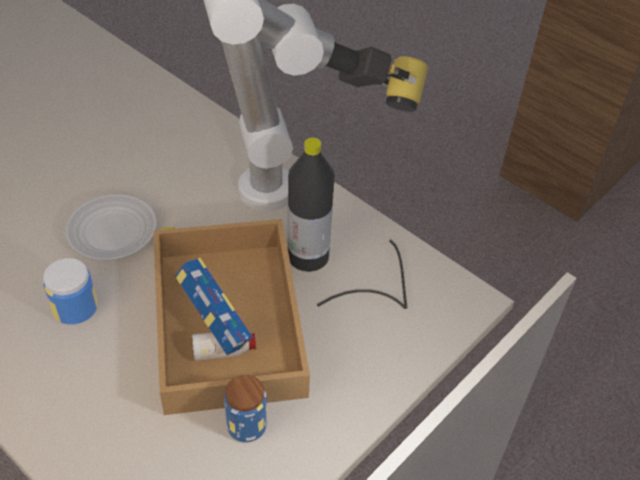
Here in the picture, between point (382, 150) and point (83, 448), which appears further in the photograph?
point (382, 150)

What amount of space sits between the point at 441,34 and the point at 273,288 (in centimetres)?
247.4

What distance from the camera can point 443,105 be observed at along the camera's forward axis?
3.478 m

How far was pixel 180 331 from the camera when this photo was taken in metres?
1.598

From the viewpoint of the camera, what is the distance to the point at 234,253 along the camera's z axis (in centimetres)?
173.6

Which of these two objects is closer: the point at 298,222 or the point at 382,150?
the point at 298,222

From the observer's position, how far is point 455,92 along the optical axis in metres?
3.540

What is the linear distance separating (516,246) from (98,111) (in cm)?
158.2

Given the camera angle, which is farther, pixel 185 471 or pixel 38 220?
pixel 38 220

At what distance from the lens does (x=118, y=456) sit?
4.669 ft

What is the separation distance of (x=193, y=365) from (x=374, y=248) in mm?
464

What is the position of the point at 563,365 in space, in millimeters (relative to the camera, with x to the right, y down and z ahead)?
(767, 395, 2626)

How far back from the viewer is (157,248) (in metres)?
1.642

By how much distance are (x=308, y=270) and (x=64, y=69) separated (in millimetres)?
910

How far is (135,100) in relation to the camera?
2.064 metres

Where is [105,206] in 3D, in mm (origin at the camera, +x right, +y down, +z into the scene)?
(-463, -72, 1801)

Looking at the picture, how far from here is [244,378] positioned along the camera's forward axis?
1400 millimetres
